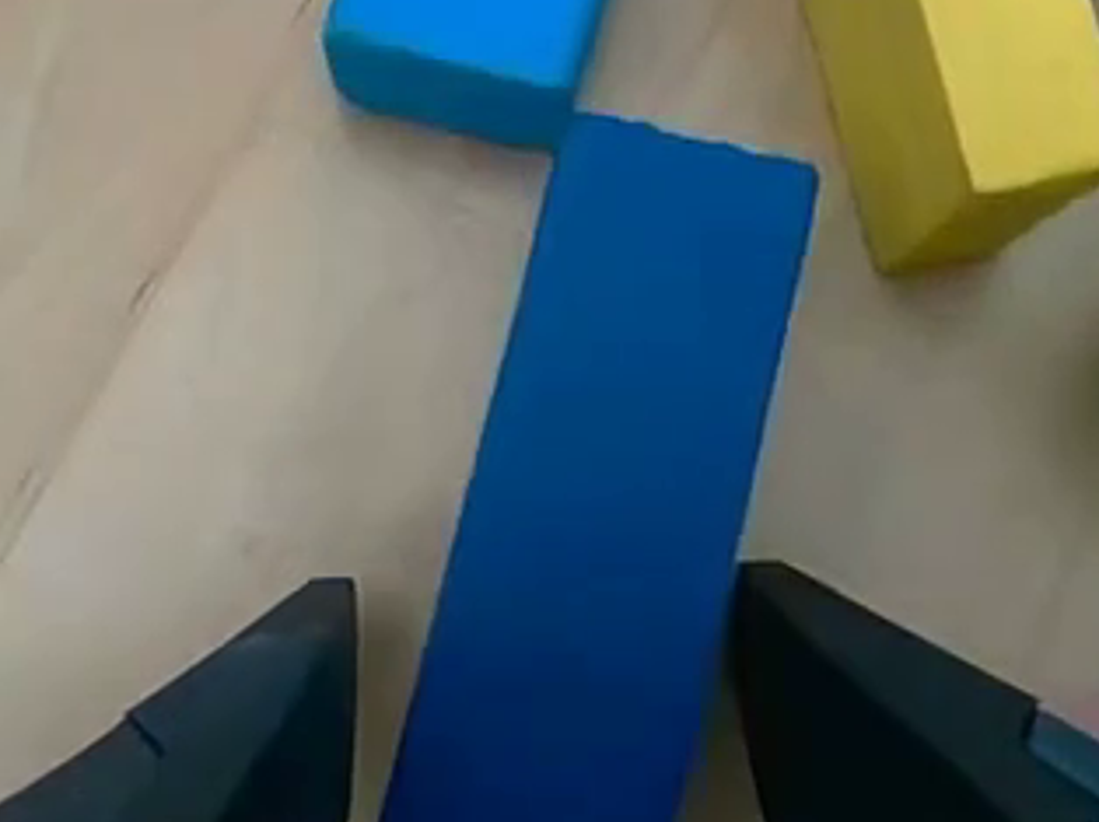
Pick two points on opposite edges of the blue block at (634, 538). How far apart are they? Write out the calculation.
Real span ≈ 2.4 cm
Edge pixels: (466, 494), (733, 565)
Apparent span = √((733 - 466)² + (565 - 494)²) = 276 px
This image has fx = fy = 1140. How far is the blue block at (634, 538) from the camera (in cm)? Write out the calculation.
Depth = focal length × real span / apparent span = 1140 × 2.4 / 276 = 9.9 cm
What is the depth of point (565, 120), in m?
0.108
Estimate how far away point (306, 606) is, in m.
0.098
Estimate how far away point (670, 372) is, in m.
0.099
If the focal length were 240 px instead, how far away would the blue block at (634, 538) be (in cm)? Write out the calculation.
Depth = focal length × real span / apparent span = 240 × 2.4 / 276 = 2.1 cm
